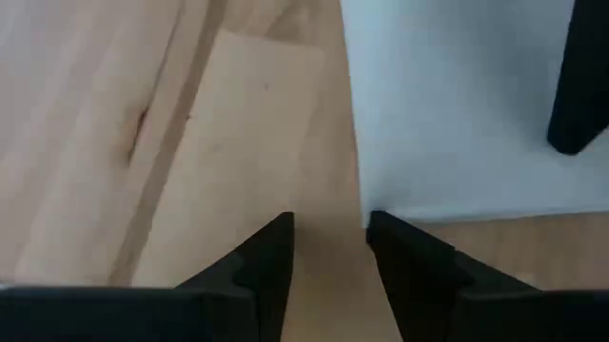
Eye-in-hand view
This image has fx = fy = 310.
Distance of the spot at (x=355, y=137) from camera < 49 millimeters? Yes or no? No
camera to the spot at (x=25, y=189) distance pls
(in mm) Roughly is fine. 110
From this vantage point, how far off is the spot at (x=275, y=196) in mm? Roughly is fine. 106
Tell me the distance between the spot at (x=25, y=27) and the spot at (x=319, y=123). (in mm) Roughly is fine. 122
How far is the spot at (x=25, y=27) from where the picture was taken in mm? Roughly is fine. 120
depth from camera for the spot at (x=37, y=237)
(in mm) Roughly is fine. 107
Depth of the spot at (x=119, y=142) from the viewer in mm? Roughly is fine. 112
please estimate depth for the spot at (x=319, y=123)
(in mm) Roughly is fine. 112
